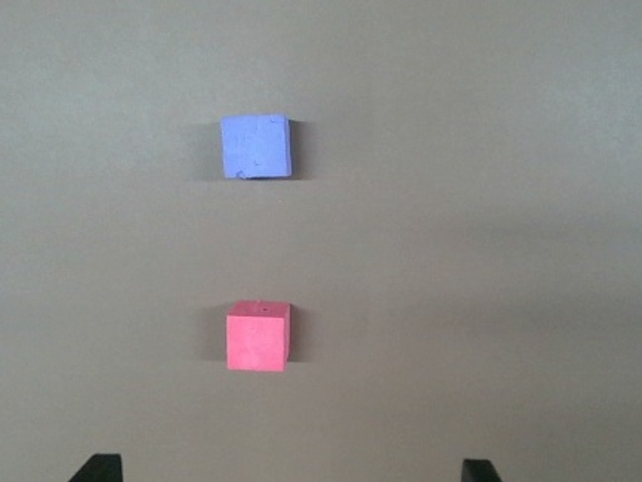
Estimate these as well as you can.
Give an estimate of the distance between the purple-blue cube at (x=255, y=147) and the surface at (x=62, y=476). Approx. 47.2cm
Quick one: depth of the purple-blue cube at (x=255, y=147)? Approx. 56.4cm
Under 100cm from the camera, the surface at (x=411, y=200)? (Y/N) Y
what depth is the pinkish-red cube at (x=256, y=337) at Approx. 59.1cm
